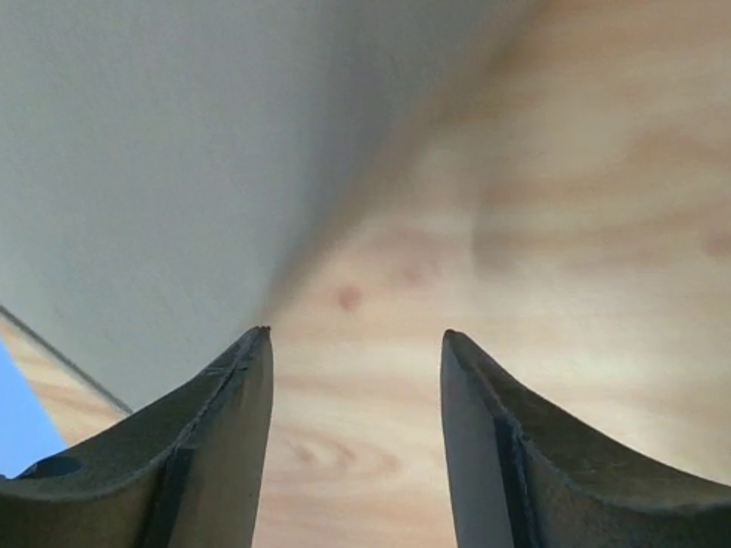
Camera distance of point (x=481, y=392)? 10.5 cm
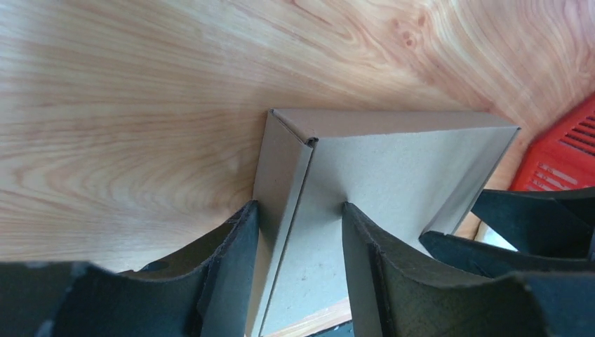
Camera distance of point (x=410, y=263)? 7.8 cm
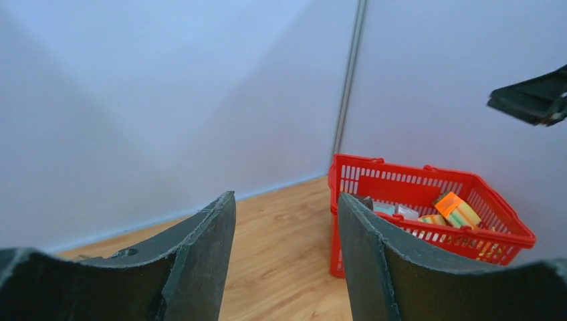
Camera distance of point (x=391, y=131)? 106.2 cm
